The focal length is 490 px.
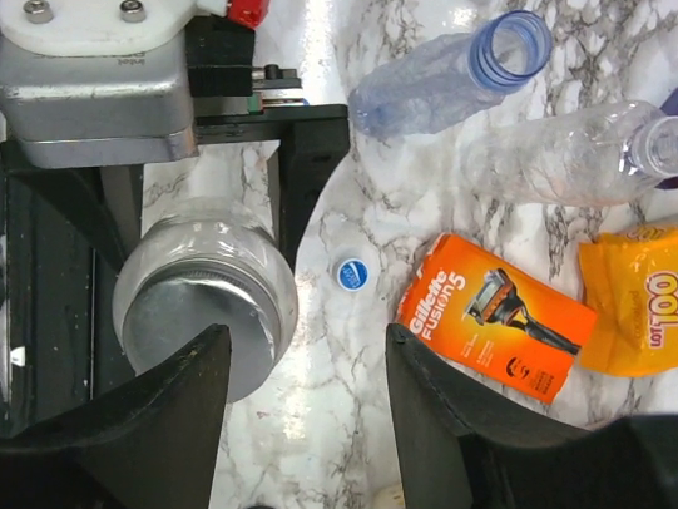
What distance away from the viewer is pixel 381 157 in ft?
1.40

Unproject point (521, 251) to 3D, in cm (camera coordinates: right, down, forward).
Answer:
(17.2, -0.3, 46.8)

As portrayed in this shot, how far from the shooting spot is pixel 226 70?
0.12 metres

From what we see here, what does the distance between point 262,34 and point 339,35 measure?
62mm

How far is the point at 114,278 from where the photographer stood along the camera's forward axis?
398 millimetres

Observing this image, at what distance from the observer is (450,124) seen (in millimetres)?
325

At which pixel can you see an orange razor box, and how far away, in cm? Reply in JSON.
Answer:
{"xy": [499, 317], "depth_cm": 44.7}

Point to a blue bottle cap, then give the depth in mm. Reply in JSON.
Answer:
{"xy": [354, 273], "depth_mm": 420}

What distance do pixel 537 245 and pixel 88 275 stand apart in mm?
400

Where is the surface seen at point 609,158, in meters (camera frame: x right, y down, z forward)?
(0.154, -0.055, 0.284)

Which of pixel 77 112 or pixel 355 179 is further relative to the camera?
pixel 355 179

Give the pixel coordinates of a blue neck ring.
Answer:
(490, 70)

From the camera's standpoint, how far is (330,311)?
43.6 cm

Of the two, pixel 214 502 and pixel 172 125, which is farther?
pixel 214 502

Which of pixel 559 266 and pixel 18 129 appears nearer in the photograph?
pixel 18 129

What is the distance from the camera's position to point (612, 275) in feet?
1.45

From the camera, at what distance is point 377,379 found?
0.45 m

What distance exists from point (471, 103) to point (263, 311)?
170 millimetres

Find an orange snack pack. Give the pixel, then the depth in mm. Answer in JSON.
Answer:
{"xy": [663, 293], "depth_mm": 425}

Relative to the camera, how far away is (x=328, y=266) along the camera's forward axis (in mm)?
430

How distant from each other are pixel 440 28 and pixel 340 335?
27.9 cm

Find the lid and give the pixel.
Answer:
[201, 324]
